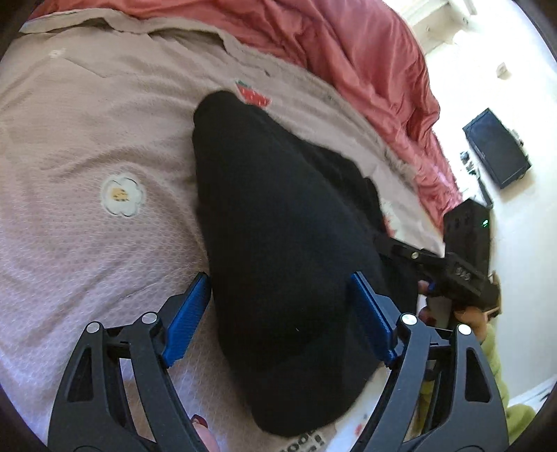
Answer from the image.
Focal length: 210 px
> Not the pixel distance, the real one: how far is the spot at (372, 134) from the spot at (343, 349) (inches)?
20.3 in
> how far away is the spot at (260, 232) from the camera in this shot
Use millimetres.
113 mm
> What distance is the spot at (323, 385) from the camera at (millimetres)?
92 mm
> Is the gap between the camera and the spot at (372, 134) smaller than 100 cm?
yes
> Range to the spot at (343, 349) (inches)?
4.1 in
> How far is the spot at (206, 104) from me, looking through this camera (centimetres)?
16.7 cm
